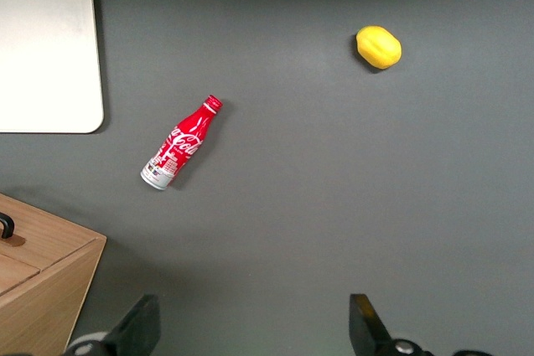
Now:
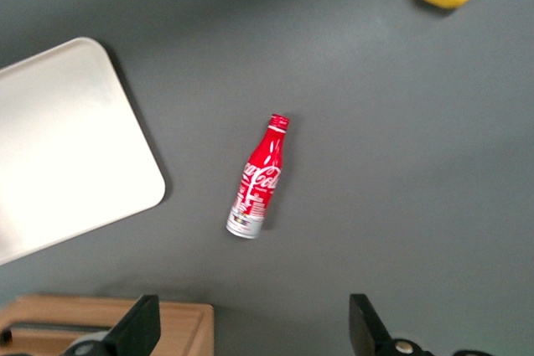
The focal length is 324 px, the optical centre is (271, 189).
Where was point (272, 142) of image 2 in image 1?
[202, 117]
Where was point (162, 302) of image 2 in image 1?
[62, 219]
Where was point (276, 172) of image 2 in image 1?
[196, 141]
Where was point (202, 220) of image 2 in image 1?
[124, 161]
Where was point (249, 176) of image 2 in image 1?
[172, 136]
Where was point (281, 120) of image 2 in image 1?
[214, 101]
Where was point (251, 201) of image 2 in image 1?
[166, 157]
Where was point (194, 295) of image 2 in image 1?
[95, 222]
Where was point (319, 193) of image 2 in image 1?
[229, 175]
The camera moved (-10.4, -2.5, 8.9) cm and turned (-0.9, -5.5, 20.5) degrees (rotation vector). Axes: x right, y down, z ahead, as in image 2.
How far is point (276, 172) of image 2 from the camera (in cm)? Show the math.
In image 1: (196, 141)
Lens distortion: small
With the camera's turn undone = (196, 141) rotated by (0.9, 5.5, -20.5) degrees = (215, 160)
Shift in x = 215 - 276 = -61 px
Pixels from centre = 215 - 271 = -56 px
Depth = (focal length · move right - pixels from centre · move ahead) / shift = (324 · (-10.4) - (-56) · 8.9) / (-61) = (-3369.6 - (-498.4)) / (-61) = -2871.2 / (-61) = 47.1 cm
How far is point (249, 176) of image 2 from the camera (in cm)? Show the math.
In image 1: (172, 136)
Lens distortion: small
With the camera's turn undone = (172, 136) rotated by (0.9, 5.5, -20.5) degrees = (192, 164)
Shift in x = 192 - 249 = -57 px
Pixels from centre = 192 - 271 = -79 px
Depth = (focal length · move right - pixels from centre · move ahead) / shift = (324 · (-10.4) - (-79) · 8.9) / (-57) = (-3369.6 - (-703.1)) / (-57) = -2666.5 / (-57) = 46.8 cm
